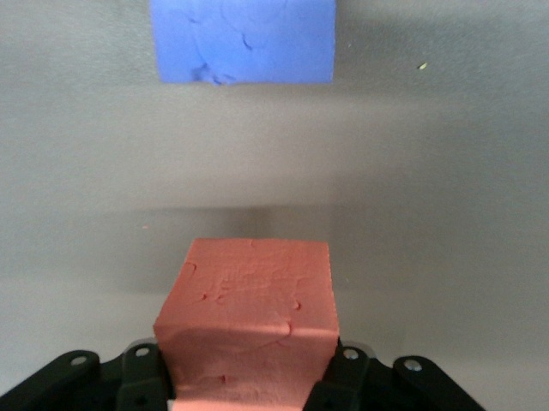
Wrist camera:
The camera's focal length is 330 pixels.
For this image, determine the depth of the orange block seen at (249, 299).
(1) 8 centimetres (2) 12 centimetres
(2)
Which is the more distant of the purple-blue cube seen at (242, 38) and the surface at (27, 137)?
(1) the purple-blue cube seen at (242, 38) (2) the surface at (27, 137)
(2)
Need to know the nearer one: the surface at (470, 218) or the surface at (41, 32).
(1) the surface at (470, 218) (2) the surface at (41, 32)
(2)
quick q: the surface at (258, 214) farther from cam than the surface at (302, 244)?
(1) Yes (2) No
(1)
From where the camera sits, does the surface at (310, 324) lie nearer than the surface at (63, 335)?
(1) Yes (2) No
(1)
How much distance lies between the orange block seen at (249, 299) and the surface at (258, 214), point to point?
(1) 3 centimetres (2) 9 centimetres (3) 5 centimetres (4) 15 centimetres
(2)
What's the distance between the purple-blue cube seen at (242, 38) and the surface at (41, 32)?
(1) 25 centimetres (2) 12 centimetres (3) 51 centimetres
(2)
